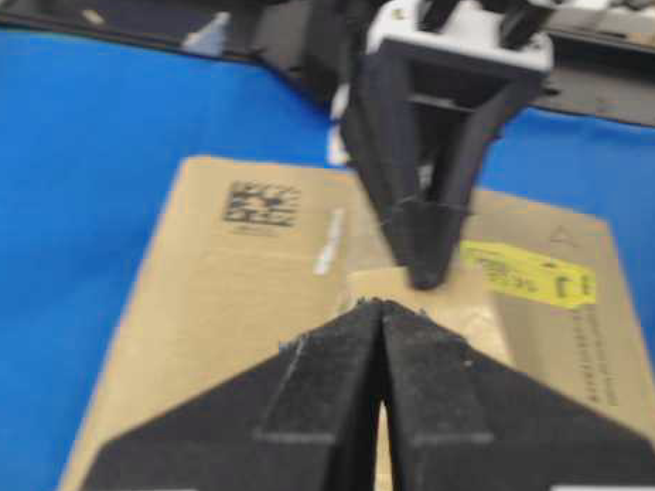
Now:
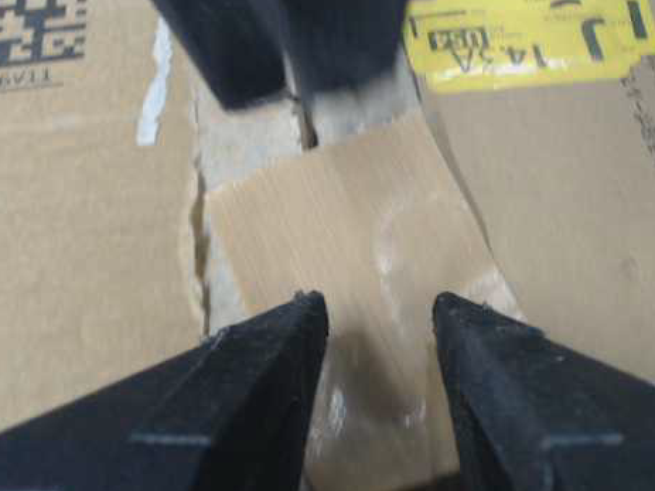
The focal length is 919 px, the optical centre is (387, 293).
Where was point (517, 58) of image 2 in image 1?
[519, 283]
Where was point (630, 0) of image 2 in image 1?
[584, 275]
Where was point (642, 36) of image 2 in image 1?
[587, 293]
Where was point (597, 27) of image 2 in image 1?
[564, 282]
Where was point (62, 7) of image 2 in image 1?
[283, 200]
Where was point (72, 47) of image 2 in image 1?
[286, 220]
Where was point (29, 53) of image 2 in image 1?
[262, 218]
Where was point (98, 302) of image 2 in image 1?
[285, 339]
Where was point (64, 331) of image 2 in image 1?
[266, 347]
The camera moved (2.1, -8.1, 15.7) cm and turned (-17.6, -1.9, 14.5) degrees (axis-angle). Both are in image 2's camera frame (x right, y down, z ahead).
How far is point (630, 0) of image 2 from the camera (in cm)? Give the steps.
In image 1: (584, 275)
Lens distortion: small
With the camera's turn undone = (584, 275) rotated by (17.6, 1.9, -14.5) degrees = (581, -75)
Disparity in y = -75 − 0 = -75 px
Pixels from centre = -75 − 293 = -368 px
Depth = (focal length × move down − pixels from centre × move ahead) ÷ disparity = (919 × (-8.1) − (-368) × 15.7) ÷ (-75) = (-7443.9 − (-5777.6)) ÷ (-75) = -1666.3 ÷ (-75) = 22.2 cm
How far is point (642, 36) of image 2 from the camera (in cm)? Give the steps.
In image 1: (587, 293)
Lens distortion: small
With the camera's turn undone = (587, 293) rotated by (17.6, 1.9, -14.5) degrees = (588, -56)
Disparity in y = -56 − 36 = -92 px
Pixels from centre = -56 − 293 = -349 px
Depth = (focal length × move down − pixels from centre × move ahead) ÷ disparity = (919 × (-8.1) − (-349) × 15.7) ÷ (-92) = (-7443.9 − (-5479.3)) ÷ (-92) = -1964.6 ÷ (-92) = 21.4 cm
